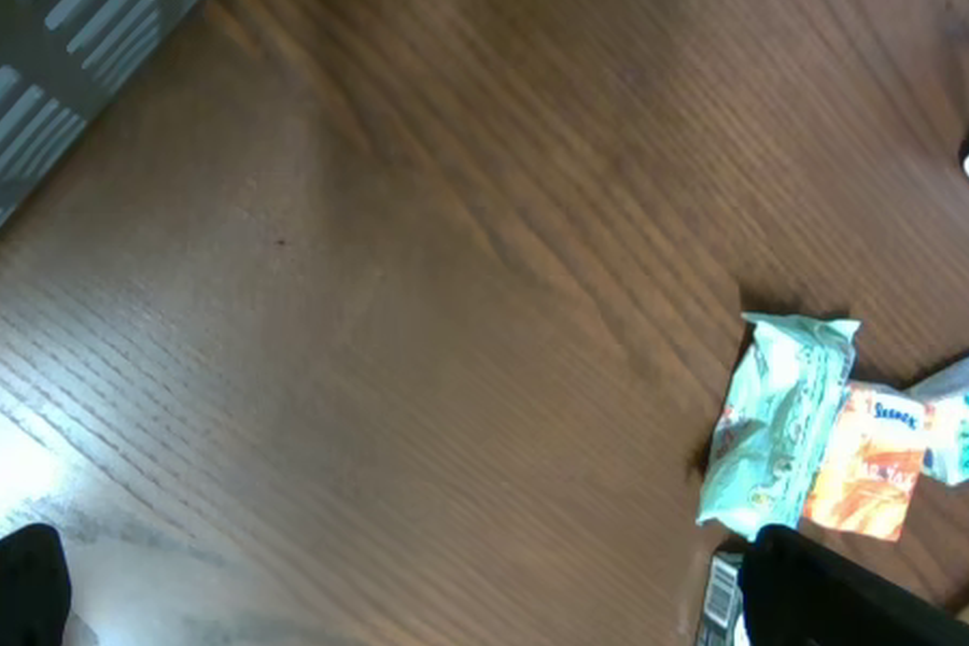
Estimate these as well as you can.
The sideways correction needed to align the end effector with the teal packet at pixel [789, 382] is 19 cm to the right.
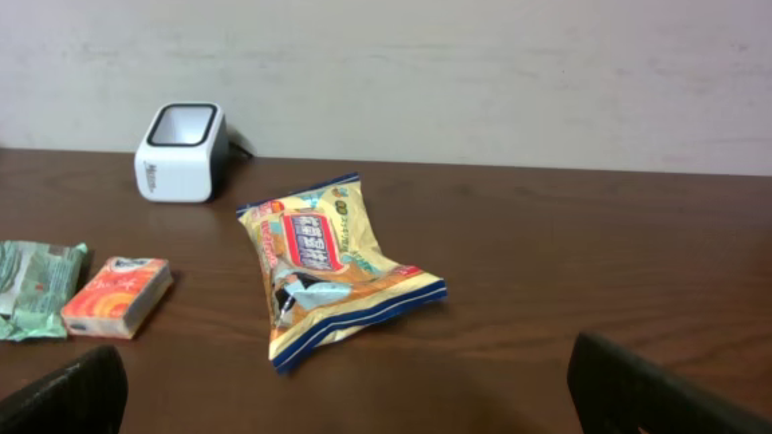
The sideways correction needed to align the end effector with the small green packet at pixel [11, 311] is 24 cm to the left.
